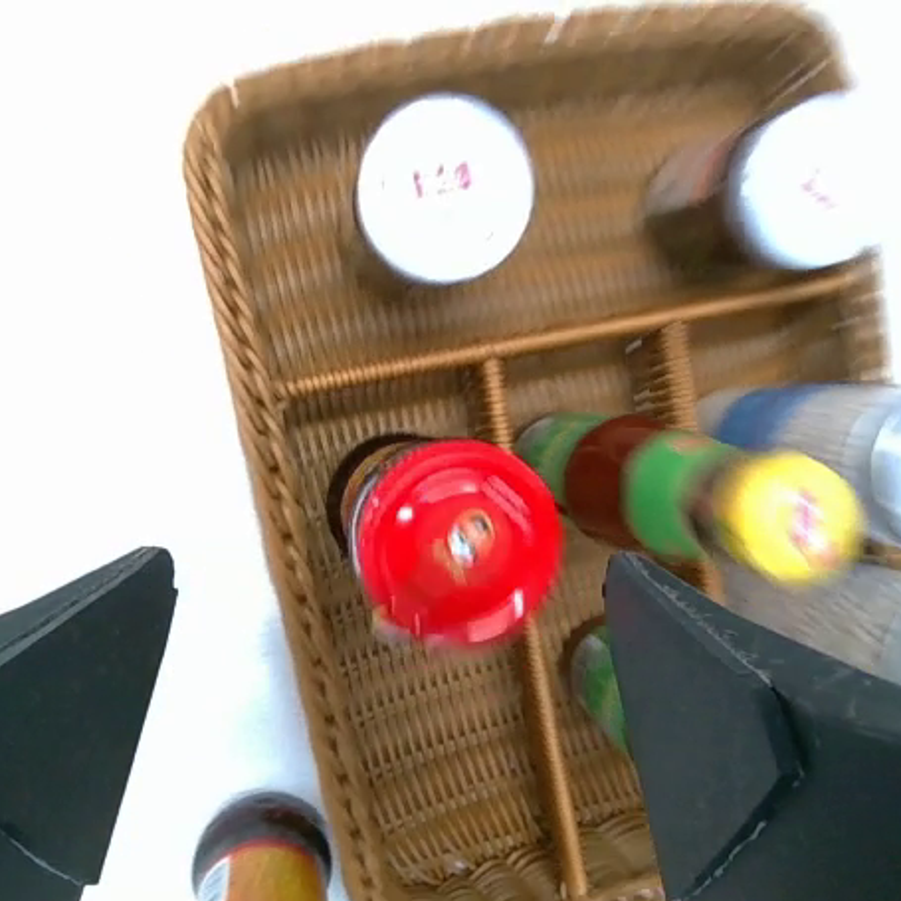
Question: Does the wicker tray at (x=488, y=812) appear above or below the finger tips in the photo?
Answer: below

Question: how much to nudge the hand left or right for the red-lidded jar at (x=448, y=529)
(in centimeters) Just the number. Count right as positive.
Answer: 1.6

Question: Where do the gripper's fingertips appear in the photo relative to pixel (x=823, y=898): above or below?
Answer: above

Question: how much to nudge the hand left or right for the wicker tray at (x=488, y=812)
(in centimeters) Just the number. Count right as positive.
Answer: 4.4

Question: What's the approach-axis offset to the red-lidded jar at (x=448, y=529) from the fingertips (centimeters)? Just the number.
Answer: 6.0

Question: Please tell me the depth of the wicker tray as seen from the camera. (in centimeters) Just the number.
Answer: 40.3

